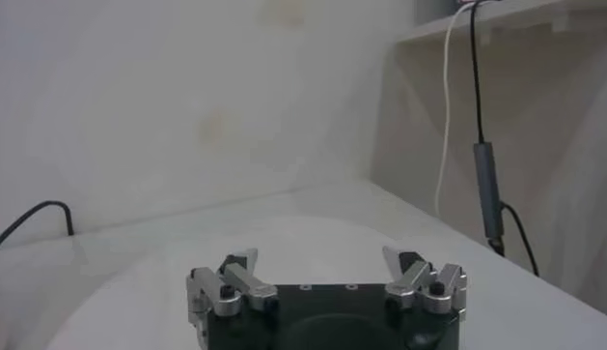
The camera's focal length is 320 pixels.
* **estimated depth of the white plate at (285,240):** 0.412 m.
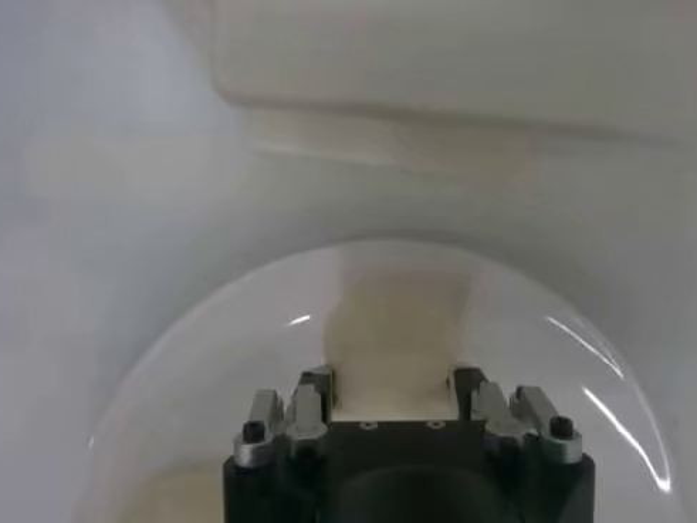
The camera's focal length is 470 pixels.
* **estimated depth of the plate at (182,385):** 0.240 m.
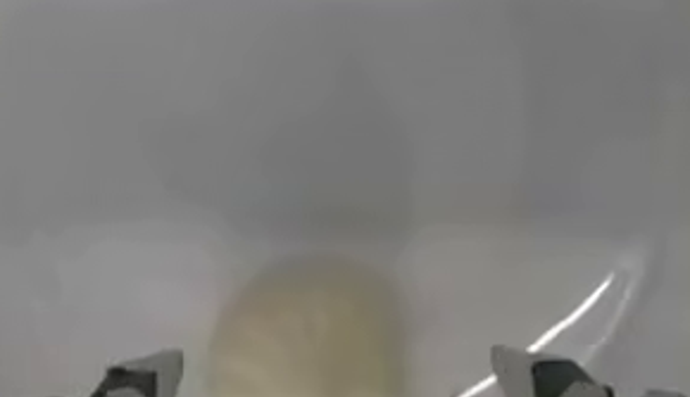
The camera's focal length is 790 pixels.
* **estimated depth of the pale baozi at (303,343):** 0.325 m.
